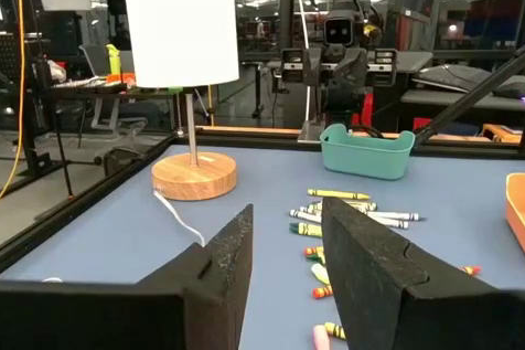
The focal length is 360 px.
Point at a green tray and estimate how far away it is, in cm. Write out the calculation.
Location: (373, 157)
Edge pixels: (322, 147), (408, 156)
Span in the image = √((408 - 322)² + (156 - 147)²) = 86 px
Physical span ≈ 14.0 cm
Distance = focal length × physical span / span in the image = 360 × 14.0 / 86 = 58.6 cm
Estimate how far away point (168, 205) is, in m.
0.50
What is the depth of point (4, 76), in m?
2.12
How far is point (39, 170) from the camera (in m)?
2.74
